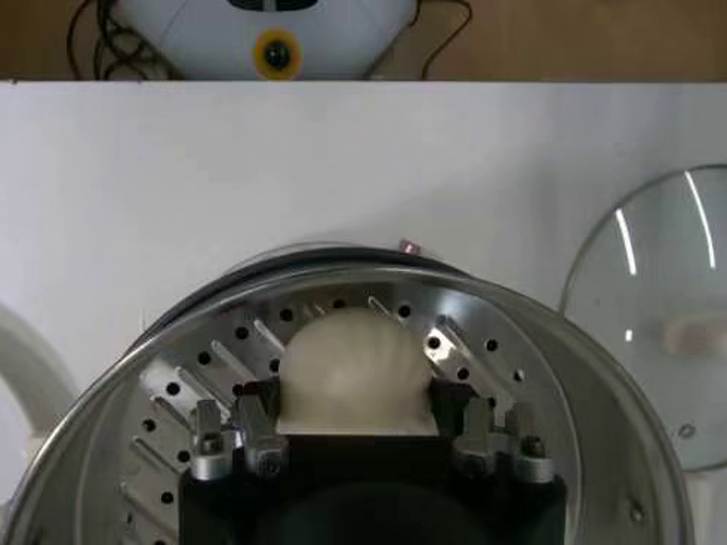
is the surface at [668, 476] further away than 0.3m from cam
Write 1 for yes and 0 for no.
0
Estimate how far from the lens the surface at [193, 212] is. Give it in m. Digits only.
0.371
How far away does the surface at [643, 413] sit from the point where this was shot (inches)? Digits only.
8.3
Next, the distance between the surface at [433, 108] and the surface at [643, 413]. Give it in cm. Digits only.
27.7
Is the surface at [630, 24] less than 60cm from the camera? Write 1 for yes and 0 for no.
0
